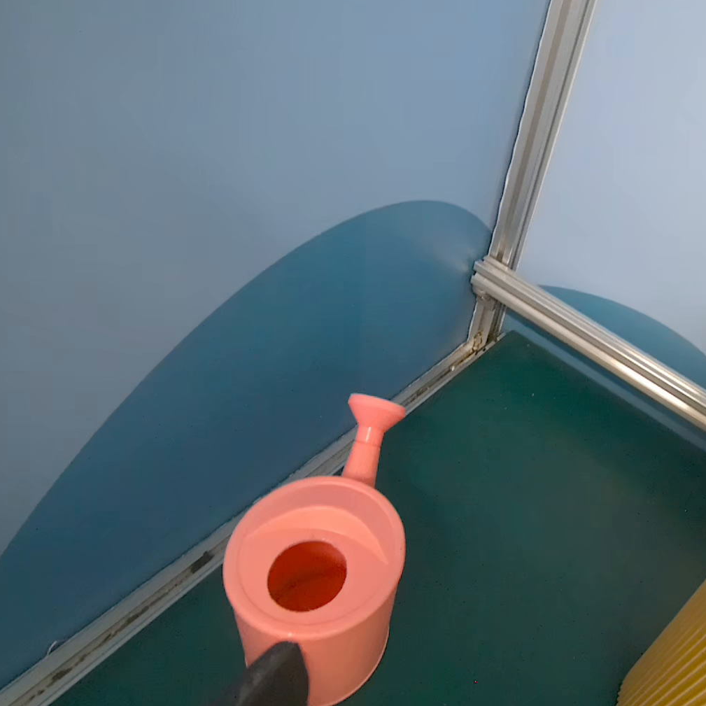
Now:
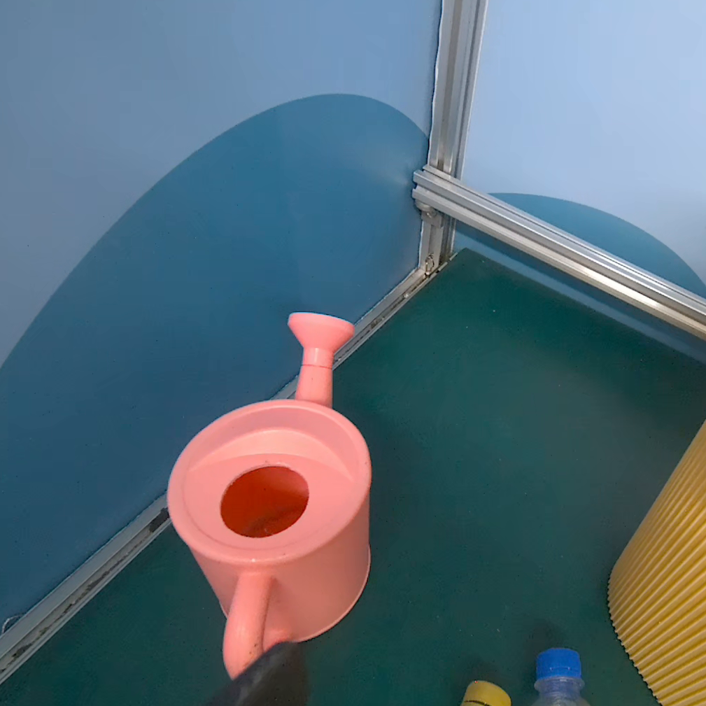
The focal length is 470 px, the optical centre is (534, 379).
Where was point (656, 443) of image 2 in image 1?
[679, 550]
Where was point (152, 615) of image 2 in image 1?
[184, 661]
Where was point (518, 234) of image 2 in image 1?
[563, 326]
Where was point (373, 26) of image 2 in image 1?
[457, 145]
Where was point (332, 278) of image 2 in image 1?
[389, 351]
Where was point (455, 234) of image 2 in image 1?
[505, 317]
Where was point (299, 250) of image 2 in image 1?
[364, 327]
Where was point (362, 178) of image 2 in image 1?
[428, 266]
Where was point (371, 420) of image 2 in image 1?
[406, 492]
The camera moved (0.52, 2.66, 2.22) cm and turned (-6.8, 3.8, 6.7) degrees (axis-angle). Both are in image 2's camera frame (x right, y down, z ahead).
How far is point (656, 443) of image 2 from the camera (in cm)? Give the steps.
Same point in image 1: (679, 550)
Lens distortion: small, but non-square pixels can throw off triangulation
Depth by eye ≈ 49.4 cm
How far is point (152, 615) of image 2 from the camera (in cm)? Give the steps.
Same point in image 1: (184, 661)
Lens distortion: small, but non-square pixels can throw off triangulation
Depth by eye ≈ 28.5 cm
